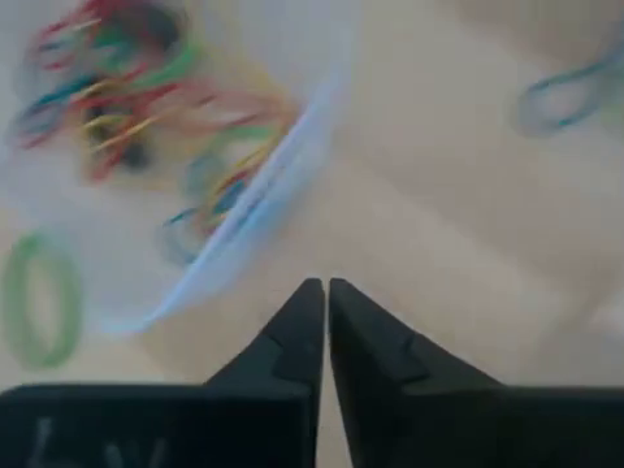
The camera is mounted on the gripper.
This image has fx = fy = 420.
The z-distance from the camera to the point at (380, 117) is 0.216 metres.
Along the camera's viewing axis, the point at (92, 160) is 0.232 metres out.
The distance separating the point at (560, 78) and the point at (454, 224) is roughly 0.087 metres.
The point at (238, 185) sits 0.220 metres from the camera.
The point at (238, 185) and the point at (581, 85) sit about 0.173 metres from each other.
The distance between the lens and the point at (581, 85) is 0.206 metres.
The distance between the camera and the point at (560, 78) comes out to 0.208 metres.
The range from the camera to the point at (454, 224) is 0.206 metres.
